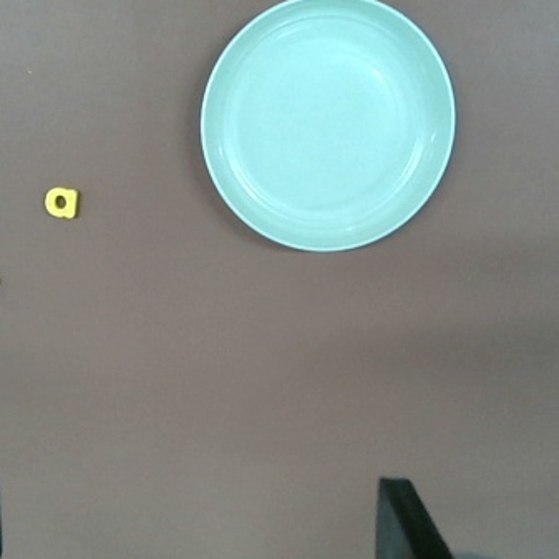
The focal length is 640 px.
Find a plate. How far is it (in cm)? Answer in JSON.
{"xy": [329, 97], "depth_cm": 51.6}
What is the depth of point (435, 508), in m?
0.607
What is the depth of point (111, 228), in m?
0.546
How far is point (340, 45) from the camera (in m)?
0.505
